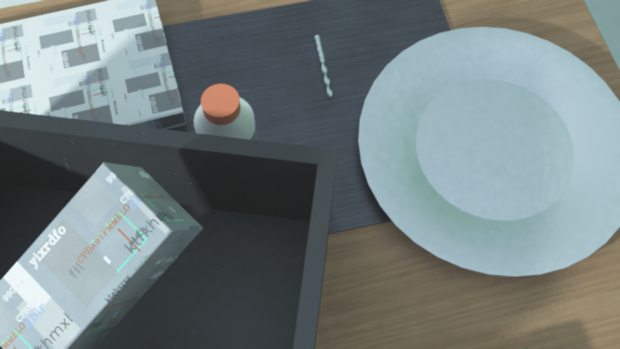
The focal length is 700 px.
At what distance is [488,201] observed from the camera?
2.044ft

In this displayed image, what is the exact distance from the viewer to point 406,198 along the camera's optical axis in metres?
0.615

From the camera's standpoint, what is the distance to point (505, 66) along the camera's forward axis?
67.7 cm

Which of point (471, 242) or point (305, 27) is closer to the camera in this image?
point (471, 242)

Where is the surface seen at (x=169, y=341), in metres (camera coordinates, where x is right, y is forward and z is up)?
(-0.114, 0.569, -0.135)

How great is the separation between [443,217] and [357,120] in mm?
124

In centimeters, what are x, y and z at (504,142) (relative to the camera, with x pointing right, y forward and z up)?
(17.9, 64.8, 3.0)

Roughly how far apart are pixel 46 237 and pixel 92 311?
0.055 meters

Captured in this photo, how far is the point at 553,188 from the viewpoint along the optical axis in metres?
0.629

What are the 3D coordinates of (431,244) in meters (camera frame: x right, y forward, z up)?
(0.103, 0.595, -0.059)

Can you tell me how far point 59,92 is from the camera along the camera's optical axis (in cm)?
64.1

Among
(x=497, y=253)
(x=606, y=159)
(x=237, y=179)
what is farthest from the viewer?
(x=606, y=159)

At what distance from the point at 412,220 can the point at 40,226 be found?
322 mm

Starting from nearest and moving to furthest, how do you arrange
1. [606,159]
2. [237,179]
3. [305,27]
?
[237,179], [606,159], [305,27]

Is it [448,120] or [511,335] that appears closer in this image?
[511,335]

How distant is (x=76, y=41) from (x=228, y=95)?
20.4cm

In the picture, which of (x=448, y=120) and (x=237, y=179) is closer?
(x=237, y=179)

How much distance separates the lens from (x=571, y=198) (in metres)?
0.622

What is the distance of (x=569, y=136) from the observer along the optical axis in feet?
2.137

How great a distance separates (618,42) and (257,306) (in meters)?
1.568

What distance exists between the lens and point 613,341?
58.0 centimetres

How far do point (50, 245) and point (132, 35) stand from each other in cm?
28.6

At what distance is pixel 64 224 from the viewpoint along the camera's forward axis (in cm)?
44.3
